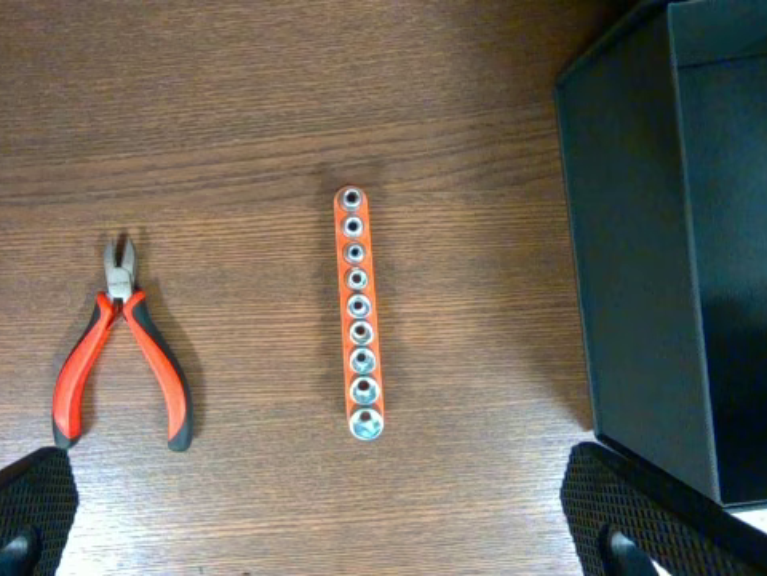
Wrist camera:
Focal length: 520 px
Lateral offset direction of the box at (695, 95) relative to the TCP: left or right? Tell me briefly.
Hmm, right.

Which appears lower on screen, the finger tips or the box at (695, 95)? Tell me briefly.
In the camera image, the finger tips appear lower than the box at (695, 95).

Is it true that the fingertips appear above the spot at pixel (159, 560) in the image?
Yes.

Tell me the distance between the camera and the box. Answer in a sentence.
The depth is 25.0 cm.

